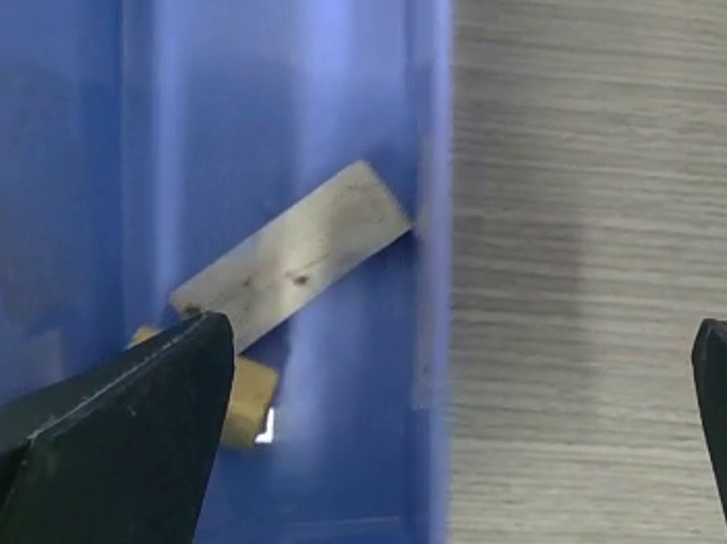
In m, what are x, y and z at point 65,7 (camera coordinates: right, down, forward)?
(-0.062, -0.056, 0.177)

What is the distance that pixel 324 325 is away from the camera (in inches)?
8.04

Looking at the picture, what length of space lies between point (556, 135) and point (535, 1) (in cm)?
3.4

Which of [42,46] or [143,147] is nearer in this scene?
[42,46]

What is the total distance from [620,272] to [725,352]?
7.9cm

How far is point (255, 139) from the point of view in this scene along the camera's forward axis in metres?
0.203

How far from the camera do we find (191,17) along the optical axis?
201mm

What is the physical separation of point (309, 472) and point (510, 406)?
2.08 inches

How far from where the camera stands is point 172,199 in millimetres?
205

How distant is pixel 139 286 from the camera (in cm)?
20.7

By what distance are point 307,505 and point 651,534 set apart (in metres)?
0.089

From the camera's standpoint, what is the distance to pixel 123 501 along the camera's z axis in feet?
0.362

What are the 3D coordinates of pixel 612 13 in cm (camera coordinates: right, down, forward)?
(6.3, -6.6, 19.7)

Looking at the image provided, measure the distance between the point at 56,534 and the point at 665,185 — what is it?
16.1cm

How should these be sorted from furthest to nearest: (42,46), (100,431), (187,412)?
(42,46) > (187,412) > (100,431)

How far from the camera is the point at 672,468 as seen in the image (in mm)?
205

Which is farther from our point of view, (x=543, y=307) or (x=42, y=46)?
(x=543, y=307)

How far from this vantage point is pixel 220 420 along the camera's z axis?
0.149 metres

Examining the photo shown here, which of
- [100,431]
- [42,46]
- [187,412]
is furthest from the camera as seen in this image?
[42,46]

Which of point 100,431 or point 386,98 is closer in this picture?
point 100,431

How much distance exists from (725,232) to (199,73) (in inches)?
5.46

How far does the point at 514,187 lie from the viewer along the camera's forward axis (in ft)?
0.661

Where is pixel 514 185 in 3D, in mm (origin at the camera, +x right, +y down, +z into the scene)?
(38, -22, 201)
